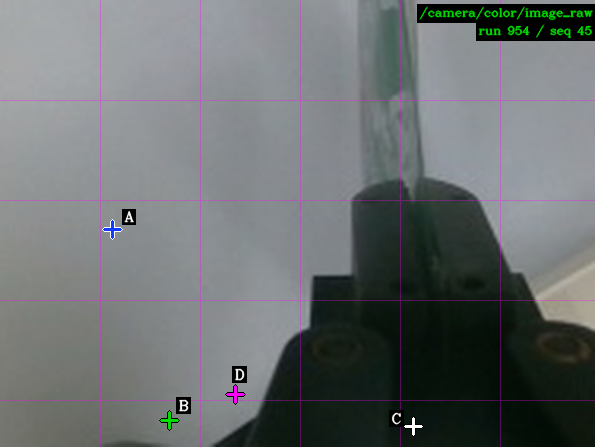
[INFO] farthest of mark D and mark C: Mark D
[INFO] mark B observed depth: 15.0 in
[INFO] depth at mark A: 14.5 in
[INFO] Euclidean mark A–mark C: 12.1 in
